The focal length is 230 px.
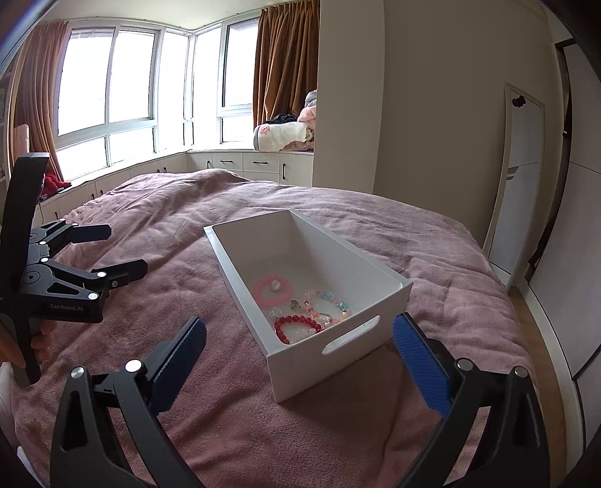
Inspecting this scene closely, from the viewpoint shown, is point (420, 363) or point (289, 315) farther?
point (289, 315)

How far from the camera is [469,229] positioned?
3.927 feet

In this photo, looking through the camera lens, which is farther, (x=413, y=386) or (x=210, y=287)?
(x=210, y=287)

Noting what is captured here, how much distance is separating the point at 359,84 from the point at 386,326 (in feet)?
4.16

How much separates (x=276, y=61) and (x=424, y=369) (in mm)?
2432

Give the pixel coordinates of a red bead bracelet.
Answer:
(297,326)

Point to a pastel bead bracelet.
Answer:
(326, 297)

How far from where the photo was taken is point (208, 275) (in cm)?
40.7

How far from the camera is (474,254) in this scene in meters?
0.45

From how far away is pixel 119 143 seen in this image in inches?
66.35

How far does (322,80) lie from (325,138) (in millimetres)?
366

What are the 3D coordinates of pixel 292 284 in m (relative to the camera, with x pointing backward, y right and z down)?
(-0.399, -0.015, 0.061)

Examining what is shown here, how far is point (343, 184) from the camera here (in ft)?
4.36

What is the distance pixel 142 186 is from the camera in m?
0.93

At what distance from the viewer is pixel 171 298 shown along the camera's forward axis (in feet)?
1.12

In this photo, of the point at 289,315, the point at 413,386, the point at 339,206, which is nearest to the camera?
the point at 413,386

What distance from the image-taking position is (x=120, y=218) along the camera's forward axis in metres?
0.53

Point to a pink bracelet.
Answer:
[272, 289]

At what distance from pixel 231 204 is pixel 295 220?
0.34m

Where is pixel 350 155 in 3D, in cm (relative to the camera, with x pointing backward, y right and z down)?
(-122.8, 28.6, -54.3)

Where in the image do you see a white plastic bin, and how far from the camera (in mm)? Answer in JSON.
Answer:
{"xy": [338, 263], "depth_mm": 349}

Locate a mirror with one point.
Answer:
[520, 164]
